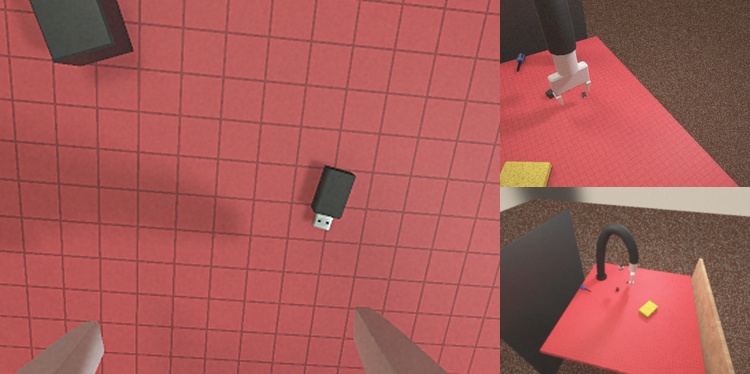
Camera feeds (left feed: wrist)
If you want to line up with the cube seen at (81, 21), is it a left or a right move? Left.
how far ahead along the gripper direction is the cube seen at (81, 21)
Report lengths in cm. 3.2cm.
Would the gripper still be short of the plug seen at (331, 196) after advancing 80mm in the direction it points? No.
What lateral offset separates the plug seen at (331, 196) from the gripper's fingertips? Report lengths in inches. Right by 1.6in.
